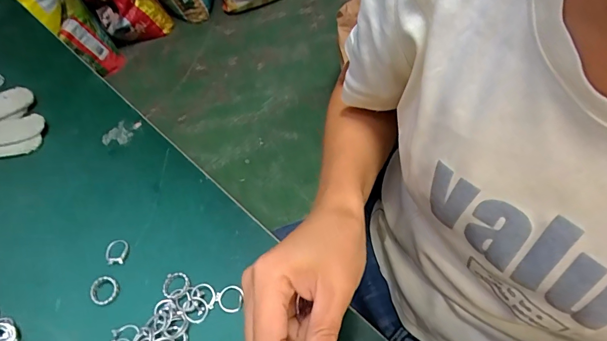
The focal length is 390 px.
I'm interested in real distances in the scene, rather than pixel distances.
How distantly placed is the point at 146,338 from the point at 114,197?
0.505 ft

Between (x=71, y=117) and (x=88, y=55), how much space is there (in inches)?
47.62

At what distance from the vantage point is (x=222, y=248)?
1.189ft

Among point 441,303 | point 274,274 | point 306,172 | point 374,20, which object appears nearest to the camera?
point 274,274

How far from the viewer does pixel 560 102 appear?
205 millimetres

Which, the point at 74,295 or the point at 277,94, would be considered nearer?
the point at 74,295

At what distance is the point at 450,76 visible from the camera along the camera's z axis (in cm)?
23.9

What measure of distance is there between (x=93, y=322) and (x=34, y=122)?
0.832 ft

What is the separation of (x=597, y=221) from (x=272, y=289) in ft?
0.576

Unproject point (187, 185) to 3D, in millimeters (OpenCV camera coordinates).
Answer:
(-122, 15, 407)

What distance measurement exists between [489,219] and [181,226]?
0.894 ft

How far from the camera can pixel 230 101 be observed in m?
1.489

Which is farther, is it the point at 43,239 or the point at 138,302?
the point at 43,239

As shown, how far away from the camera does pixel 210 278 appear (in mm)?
346

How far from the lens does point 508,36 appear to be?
0.212 metres

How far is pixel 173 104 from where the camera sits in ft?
5.098

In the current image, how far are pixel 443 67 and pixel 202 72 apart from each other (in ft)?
4.760

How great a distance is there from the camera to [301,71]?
154.5 cm

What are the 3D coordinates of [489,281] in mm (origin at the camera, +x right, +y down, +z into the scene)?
(131, 78, 275)

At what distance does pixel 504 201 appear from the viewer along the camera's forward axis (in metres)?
0.235

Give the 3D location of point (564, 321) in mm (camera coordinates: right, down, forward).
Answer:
(159, 92, 238)

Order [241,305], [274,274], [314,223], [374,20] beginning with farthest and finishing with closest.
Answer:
[241,305] → [374,20] → [314,223] → [274,274]
